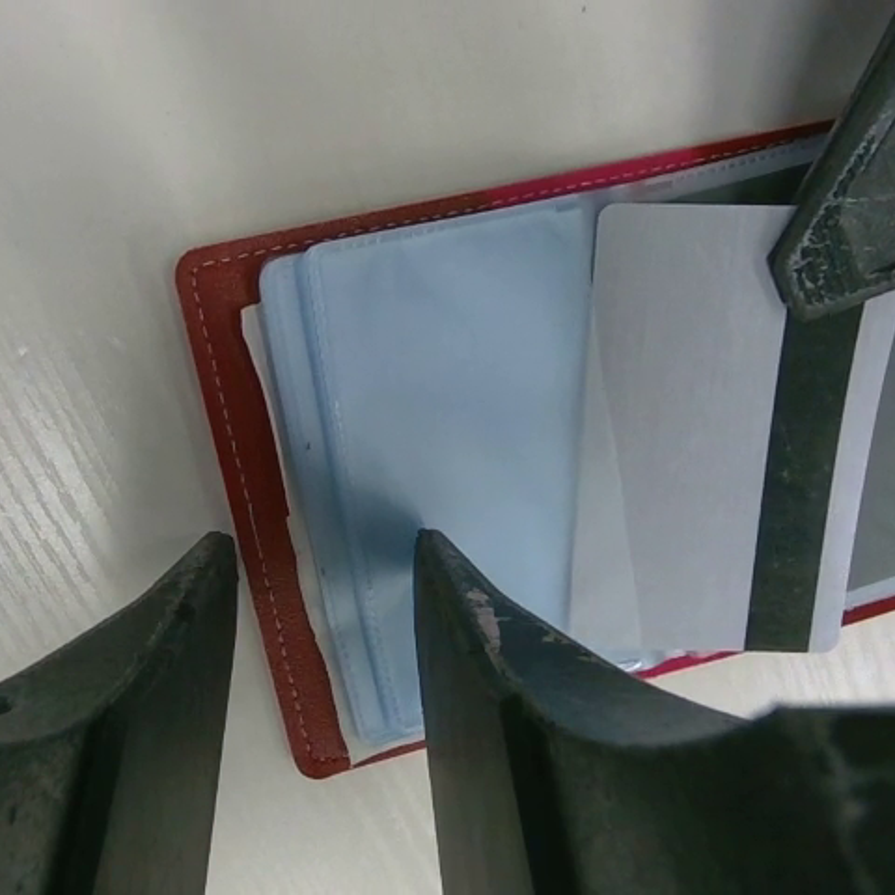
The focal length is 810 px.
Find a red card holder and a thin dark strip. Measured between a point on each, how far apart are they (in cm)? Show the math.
Red card holder: pixel (219, 269), depth: about 14.1 cm
Thin dark strip: pixel (823, 340), depth: about 14.8 cm
Gap across the image: about 11.1 cm
Depth gap = 14.8 - 14.1 = 0.7 cm
Total distance = sqrt(gap across the image^2 + depth gap^2) = sqrt(11.1^2 + 0.7^2) = 11.1 cm
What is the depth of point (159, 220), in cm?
14.2
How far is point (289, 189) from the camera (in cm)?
14.4
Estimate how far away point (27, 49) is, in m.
0.13
